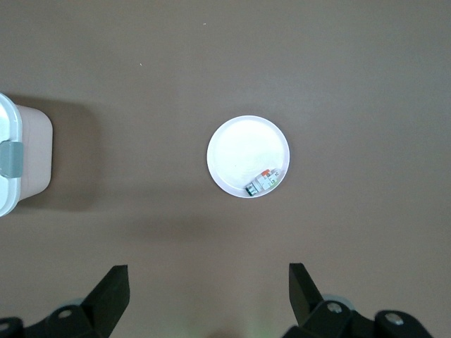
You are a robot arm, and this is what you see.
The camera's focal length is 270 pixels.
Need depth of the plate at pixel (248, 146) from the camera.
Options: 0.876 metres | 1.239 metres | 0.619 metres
0.619 metres
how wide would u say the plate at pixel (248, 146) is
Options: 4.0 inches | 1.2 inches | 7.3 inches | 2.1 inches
7.3 inches
